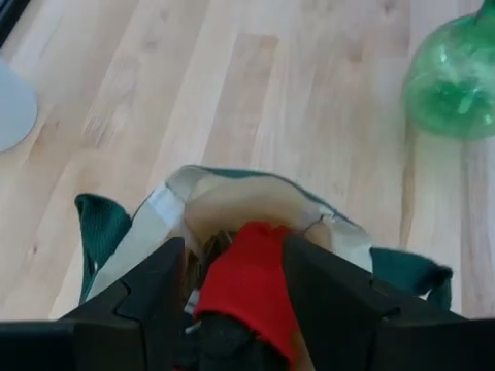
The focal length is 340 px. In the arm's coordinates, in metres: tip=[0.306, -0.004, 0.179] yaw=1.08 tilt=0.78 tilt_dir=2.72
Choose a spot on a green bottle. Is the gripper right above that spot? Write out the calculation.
Green bottle: at (463, 108)
Where the gripper would land: (229, 304)
Error right in the image ~ 0.201 m
Error up in the image ~ 0.146 m
Image right, in the arm's axes = (cos(yaw), sin(yaw)) = (cos(1.08), sin(1.08)) = (0.471, 0.882)
Image up, in the arm's axes = (-sin(yaw), cos(yaw)) = (-0.882, 0.471)
Move = error right * image right + error up * image up = 0.201 * (0.471, 0.882) + 0.146 * (-0.882, 0.471) = (-0.034, 0.246) m
Goal = tip + move = (0.306, -0.004) + (-0.034, 0.246) = (0.272, 0.242) m
Distance to move = sqrt((-0.034)**2 + 0.246**2) = 0.248 m
Lined up (within 0.02 m)? 0.248 >= 0.02, so no
